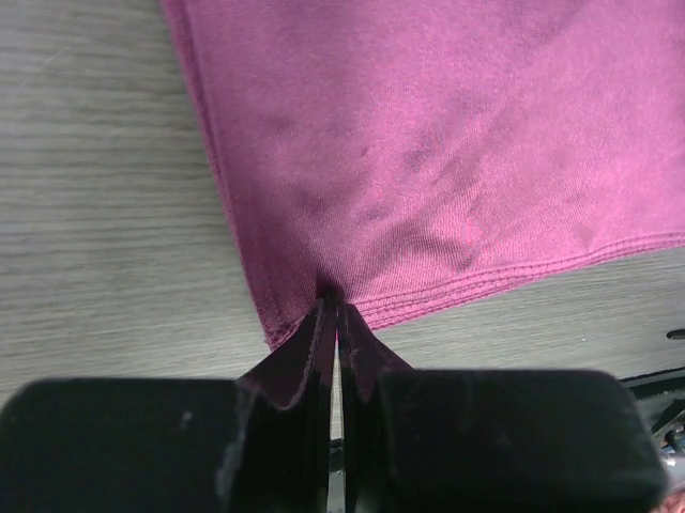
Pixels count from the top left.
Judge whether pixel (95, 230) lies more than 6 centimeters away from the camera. Yes.
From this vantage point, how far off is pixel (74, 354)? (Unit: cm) 13.2 centimeters from the camera.
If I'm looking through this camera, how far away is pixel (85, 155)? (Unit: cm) I'd estimate 9.5 centimeters.
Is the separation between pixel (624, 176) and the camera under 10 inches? Yes.
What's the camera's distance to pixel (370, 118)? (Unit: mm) About 108 millimeters from the camera.
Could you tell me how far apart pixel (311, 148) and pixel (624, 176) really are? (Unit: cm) That's roughly 11.8 centimeters.
